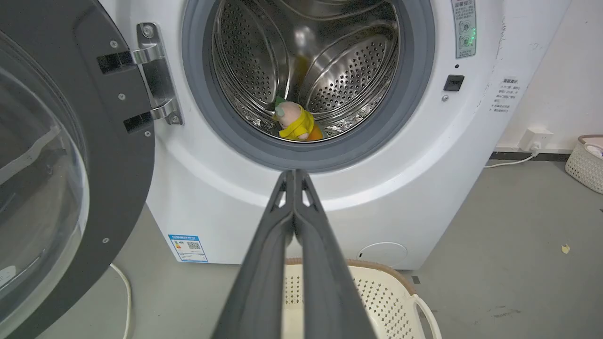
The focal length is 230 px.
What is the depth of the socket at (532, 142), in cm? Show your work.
True size ≈ 11.6 cm
Edges: (527, 152), (542, 127)
Apparent size = √((542 − 527)² + (152 − 127)²) = 29 px
Depth = focal length × true size / apparent size = 230 × 11.6 / 29 = 92.0 cm
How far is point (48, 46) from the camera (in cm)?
20.0
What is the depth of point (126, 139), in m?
0.289
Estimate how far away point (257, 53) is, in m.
0.654
